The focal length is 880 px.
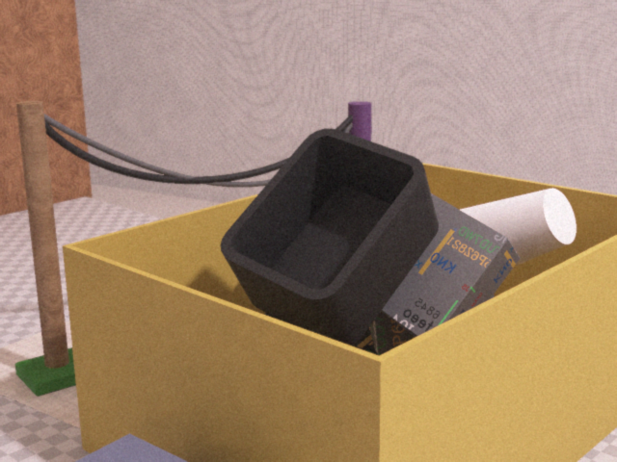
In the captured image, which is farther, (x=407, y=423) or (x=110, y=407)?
(x=110, y=407)

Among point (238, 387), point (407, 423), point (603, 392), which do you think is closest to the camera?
point (407, 423)

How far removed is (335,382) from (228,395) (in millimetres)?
98

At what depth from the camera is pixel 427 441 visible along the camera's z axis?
0.500 metres

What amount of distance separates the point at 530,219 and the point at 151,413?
0.320m

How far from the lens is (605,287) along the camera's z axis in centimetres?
64.6

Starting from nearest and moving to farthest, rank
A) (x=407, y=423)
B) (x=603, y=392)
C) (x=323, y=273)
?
(x=407, y=423) < (x=323, y=273) < (x=603, y=392)

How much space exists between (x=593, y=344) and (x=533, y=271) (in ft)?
0.626

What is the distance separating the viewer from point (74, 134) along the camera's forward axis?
0.771 m

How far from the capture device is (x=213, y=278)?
0.759m

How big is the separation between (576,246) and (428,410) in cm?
36.2

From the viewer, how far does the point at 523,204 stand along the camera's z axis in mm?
688

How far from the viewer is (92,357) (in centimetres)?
65.4

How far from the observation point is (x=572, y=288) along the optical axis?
603mm

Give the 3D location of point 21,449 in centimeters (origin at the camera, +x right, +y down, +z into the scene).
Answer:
(-22.9, 17.5, 69.8)

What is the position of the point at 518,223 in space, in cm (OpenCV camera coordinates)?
(16.4, -0.6, 68.5)

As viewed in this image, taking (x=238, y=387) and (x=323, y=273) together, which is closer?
(x=238, y=387)

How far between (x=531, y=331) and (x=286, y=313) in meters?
0.163

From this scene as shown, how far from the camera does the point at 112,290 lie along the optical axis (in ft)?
2.011

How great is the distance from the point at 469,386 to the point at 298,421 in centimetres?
10.5

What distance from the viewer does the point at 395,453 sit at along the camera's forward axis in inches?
18.80

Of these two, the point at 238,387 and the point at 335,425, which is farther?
the point at 238,387

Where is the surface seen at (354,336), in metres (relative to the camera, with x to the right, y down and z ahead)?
(0.031, 0.071, 0.588)
